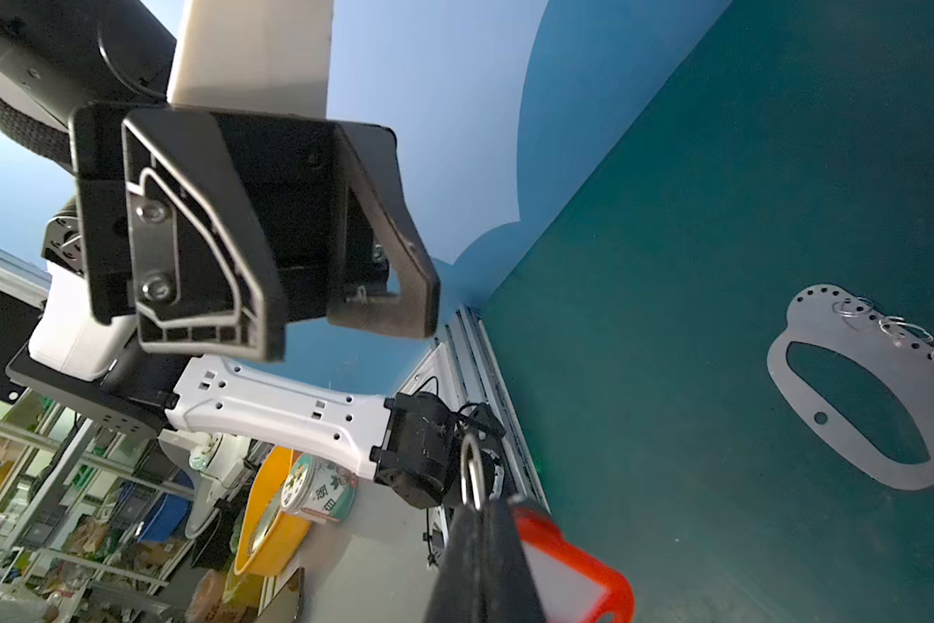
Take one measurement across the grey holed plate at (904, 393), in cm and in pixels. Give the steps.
Real size ≈ 9.2 cm
Edges: (866, 474), (932, 335)
Size in the image = sqrt((932 - 866)^2 + (474 - 335)^2) = 154 px
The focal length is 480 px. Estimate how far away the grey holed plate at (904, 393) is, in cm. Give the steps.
Distance = focal length * real size / size in the image = 480 * 9.2 / 154 = 28.7 cm
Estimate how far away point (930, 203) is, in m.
0.340
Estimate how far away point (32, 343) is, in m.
0.318
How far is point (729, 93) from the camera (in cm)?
56.6
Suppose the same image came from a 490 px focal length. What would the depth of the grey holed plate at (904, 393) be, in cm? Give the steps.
Distance = focal length * real size / size in the image = 490 * 9.2 / 154 = 29.3 cm
